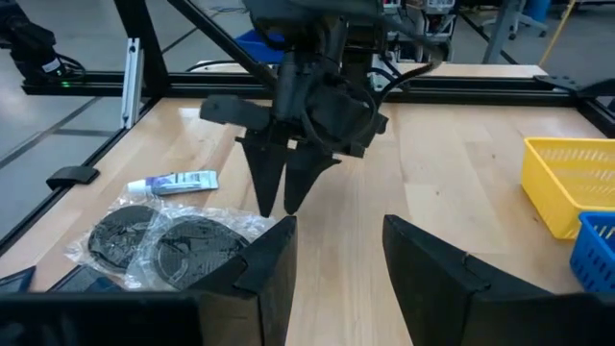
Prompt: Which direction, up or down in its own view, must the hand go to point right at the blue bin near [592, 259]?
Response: down

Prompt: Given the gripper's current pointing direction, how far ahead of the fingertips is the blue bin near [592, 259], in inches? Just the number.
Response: 4.5

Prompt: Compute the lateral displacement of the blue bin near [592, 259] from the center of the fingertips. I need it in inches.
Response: 8.7 to the right

